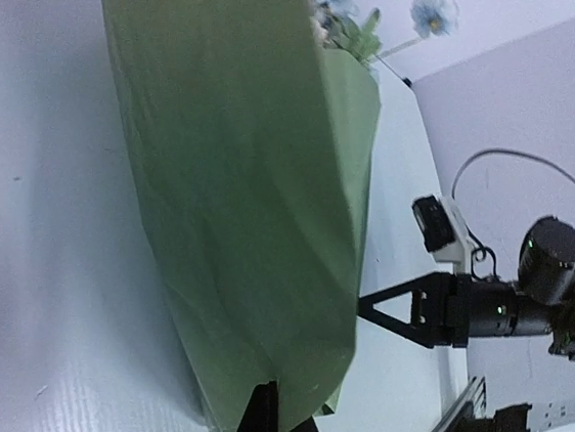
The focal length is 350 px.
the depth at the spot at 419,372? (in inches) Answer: about 18in
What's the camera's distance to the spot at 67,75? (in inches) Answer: about 7in
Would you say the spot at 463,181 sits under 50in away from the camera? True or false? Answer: true
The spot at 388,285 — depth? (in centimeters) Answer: about 43cm
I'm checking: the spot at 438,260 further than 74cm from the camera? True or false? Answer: false
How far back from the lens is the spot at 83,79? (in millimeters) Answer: about 196mm
